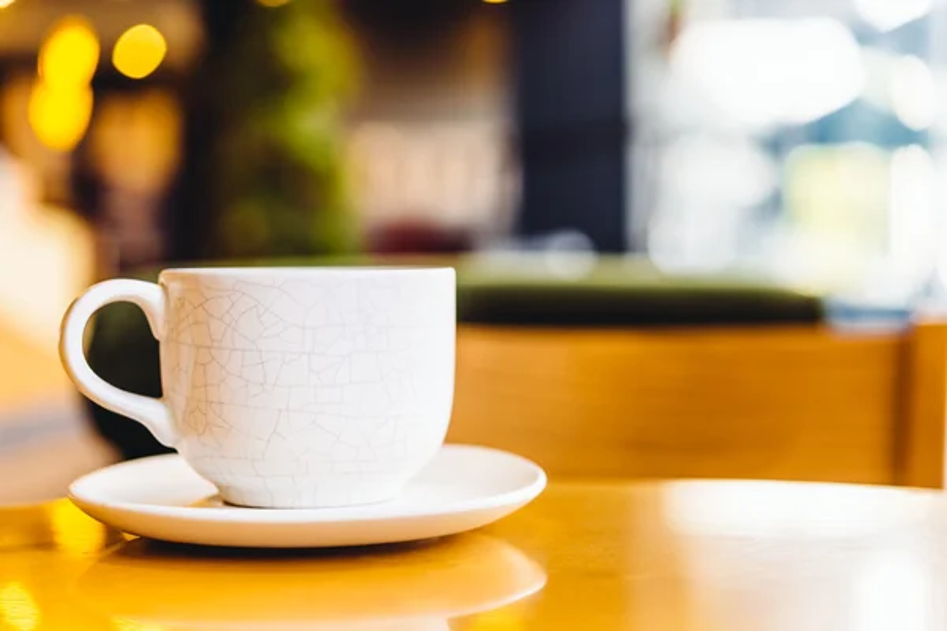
> Tell which is farther away: the coffee cup handle near [95, 382] or the spot at pixel [649, 365].
[A] the coffee cup handle near [95, 382] [B] the spot at pixel [649, 365]
B
> What's the camera's distance to the cup rim near [306, 272]?
[A] 982 millimeters [B] 587 millimeters
B
> the white coffee cup near [291, 376] vs the spot at pixel [944, 475], which is further away
[A] the white coffee cup near [291, 376] [B] the spot at pixel [944, 475]
B
> Which is the more distant of the spot at pixel [786, 399] and the white saucer near [406, 516]?
[A] the white saucer near [406, 516] [B] the spot at pixel [786, 399]
B
